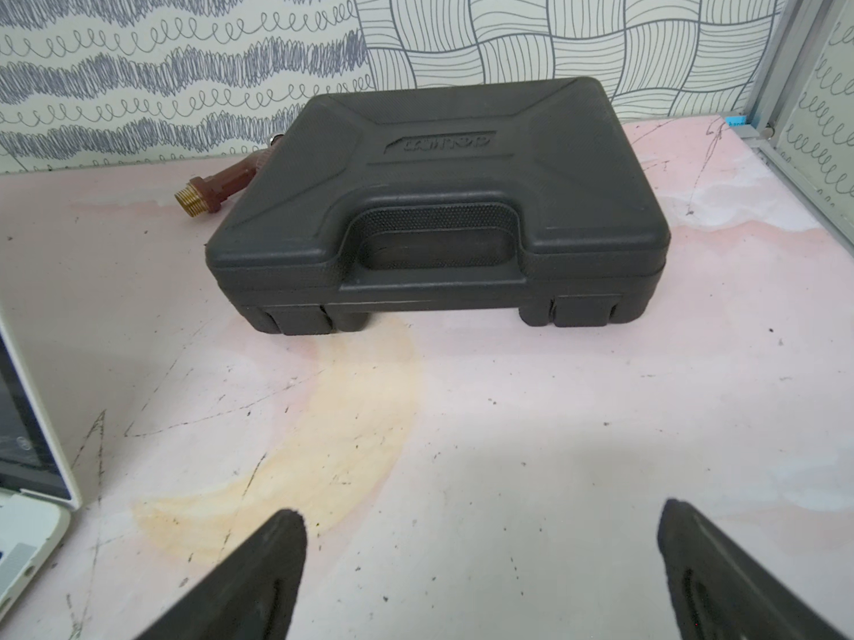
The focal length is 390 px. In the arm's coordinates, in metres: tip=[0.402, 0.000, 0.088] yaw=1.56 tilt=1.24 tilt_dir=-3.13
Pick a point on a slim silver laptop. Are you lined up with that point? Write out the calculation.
Slim silver laptop: pixel (22, 464)
Spot straight below the gripper: (491, 591)
Gap right in the picture ≈ -0.200 m
Gap up in the picture ≈ 0.038 m
Picture right, in the arm's axes = (cos(yaw), sin(yaw)) = (cos(1.56), sin(1.56)) = (0.011, 1.000)
Picture up, in the arm's axes = (-sin(yaw), cos(yaw)) = (-1.000, 0.011)
Move = gap right × picture right + gap up × picture up = -0.200 × (0.011, 1.000) + 0.038 × (-1.000, 0.011) = (-0.040, -0.200) m
Target = tip + move = (0.402, 0.000) + (-0.040, -0.200) = (0.362, -0.200) m
Distance to move = √((-0.040)² + (-0.200)²) = 0.204 m
Lined up (within 0.02 m)? 0.204 ≥ 0.02, so no
